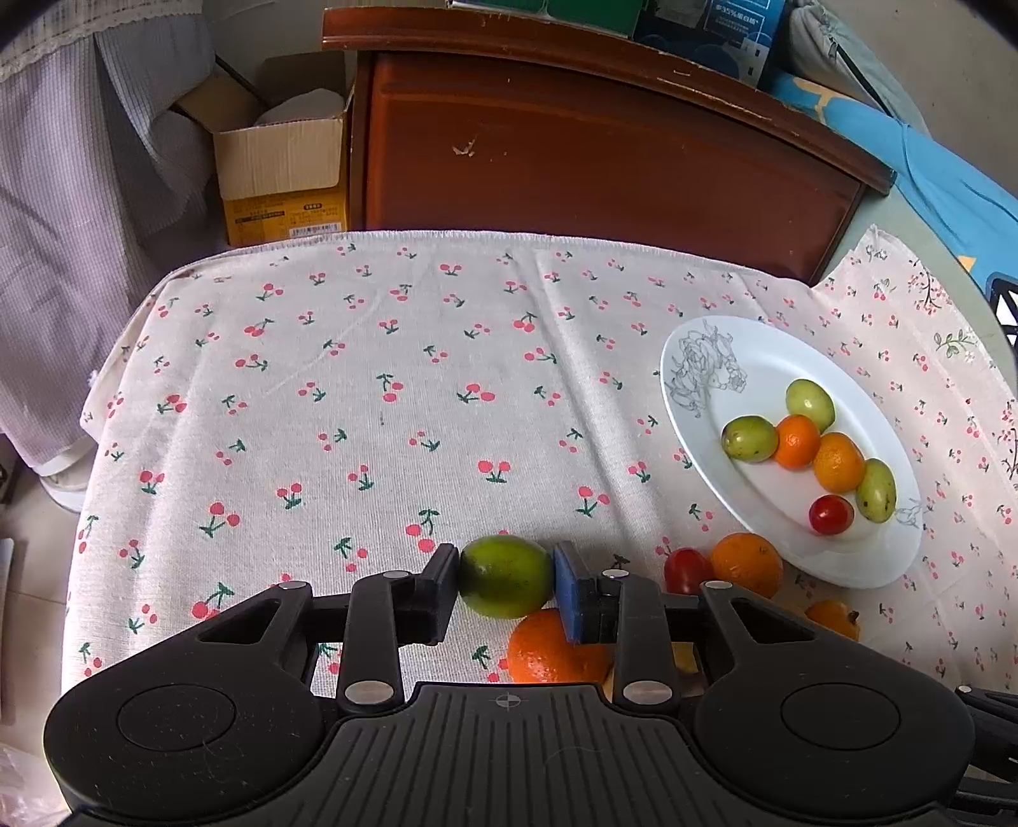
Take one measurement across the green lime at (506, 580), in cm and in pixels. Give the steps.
True span ~ 2.7 cm
Edge pixels: (506, 535), (506, 619)
Span in the image = 619 - 535 = 84 px
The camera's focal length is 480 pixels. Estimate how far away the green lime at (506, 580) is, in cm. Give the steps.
Depth = focal length * true span / span in the image = 480 * 2.7 / 84 = 15.4 cm
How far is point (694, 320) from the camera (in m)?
0.29
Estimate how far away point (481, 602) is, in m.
0.14
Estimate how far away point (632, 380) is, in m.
0.26
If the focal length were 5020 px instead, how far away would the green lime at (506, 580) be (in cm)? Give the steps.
Depth = focal length * true span / span in the image = 5020 * 2.7 / 84 = 161.4 cm
